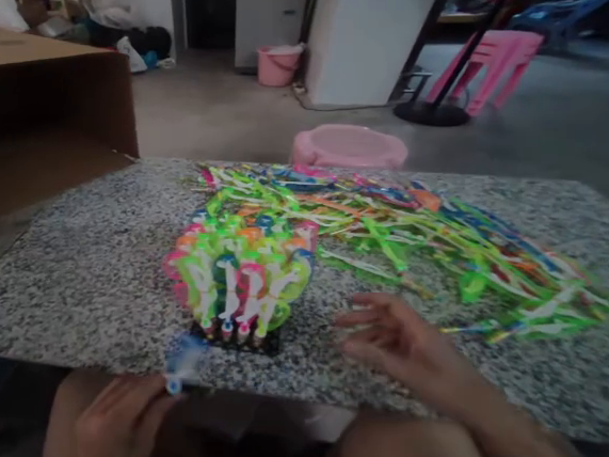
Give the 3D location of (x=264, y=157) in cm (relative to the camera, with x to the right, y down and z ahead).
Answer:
(-19.9, -47.6, 168.7)

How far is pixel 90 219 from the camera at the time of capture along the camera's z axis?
56.7 centimetres

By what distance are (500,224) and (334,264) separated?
0.334 meters

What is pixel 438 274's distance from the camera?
0.636 metres

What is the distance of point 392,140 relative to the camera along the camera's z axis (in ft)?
3.757

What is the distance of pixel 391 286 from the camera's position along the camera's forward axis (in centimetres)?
59.0

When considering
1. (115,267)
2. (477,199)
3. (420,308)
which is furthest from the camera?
(477,199)

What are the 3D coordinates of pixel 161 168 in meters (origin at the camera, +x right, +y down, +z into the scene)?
(-0.330, -0.185, 0.730)

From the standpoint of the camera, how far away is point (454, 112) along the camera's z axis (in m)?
2.596

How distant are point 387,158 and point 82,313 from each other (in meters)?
0.947

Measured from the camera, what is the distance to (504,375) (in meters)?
0.522

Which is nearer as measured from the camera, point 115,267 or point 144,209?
point 115,267

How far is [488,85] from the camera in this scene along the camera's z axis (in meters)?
2.464

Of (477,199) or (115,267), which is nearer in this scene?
(115,267)

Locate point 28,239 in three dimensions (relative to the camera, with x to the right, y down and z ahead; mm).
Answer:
(-486, 33, 503)

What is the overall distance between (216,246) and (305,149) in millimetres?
773

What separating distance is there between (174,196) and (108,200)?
137 mm

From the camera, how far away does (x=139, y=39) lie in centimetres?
253.6

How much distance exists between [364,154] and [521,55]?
183.0 cm

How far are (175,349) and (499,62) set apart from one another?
2683 mm

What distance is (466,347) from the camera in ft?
1.759

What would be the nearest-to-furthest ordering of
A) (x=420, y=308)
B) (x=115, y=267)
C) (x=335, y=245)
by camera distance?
(x=115, y=267) → (x=420, y=308) → (x=335, y=245)
